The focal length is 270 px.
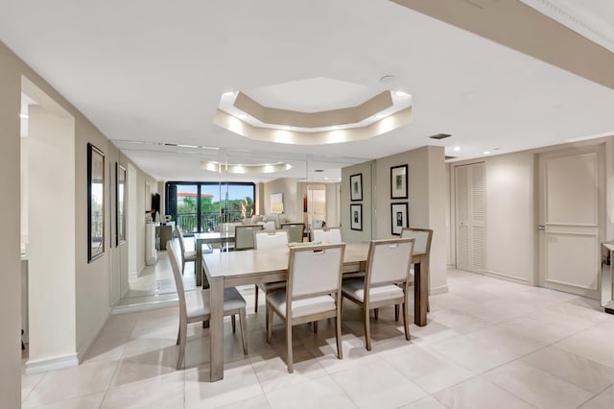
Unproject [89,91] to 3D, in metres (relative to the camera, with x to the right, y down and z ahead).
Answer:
(-1.59, -0.83, 1.98)

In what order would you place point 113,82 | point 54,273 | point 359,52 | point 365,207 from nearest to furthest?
point 359,52 → point 113,82 → point 54,273 → point 365,207

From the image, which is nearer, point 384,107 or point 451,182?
point 384,107

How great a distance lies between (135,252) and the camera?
4.54 meters

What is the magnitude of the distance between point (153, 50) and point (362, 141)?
2713mm

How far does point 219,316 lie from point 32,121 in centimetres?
218

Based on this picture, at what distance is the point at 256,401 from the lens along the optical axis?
187cm

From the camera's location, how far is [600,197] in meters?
3.75

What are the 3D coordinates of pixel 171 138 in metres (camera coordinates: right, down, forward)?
(-1.72, -0.83, 3.43)

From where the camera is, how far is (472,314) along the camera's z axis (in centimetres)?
330

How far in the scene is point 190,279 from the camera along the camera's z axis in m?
4.67

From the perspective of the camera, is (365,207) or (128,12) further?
(365,207)

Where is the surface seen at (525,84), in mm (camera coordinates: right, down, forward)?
(1547, -853, 1915)

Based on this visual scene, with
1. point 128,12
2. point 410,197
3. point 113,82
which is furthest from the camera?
point 410,197

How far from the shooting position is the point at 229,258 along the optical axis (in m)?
2.85

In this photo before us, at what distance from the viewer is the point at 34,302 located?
87.9 inches

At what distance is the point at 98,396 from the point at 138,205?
10.2 ft

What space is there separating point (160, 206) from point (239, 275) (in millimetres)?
3180

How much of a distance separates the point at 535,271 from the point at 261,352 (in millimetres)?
4553

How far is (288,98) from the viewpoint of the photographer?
3027 mm

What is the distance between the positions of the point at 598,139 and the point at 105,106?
591 centimetres

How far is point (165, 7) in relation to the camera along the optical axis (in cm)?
114

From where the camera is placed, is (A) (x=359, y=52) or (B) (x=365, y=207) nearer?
(A) (x=359, y=52)
